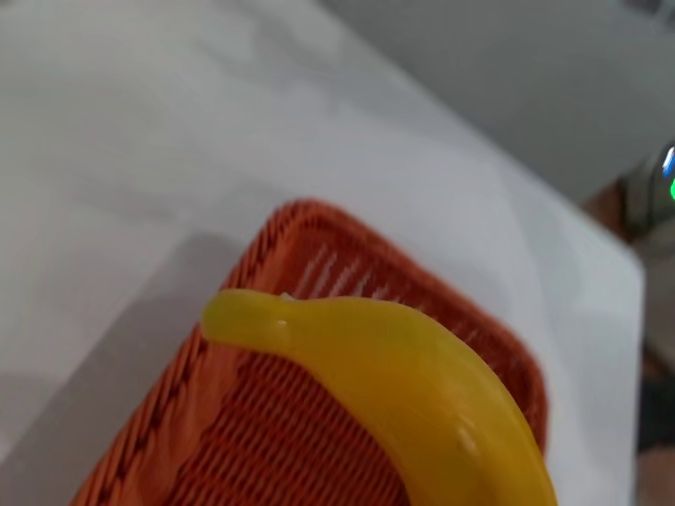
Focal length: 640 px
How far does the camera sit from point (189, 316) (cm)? 40.6 centimeters.
